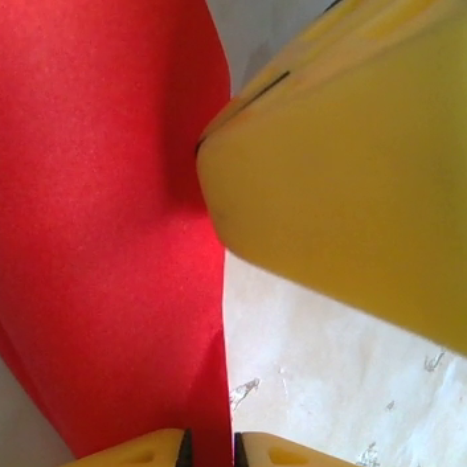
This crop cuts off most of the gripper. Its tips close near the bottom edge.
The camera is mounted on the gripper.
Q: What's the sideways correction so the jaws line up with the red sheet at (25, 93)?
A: It comes to 1.1 inches left.
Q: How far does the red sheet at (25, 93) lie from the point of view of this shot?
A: Somewhere near 3.0 inches.
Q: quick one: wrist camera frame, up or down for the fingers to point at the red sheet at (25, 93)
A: Up in the wrist-cam view.
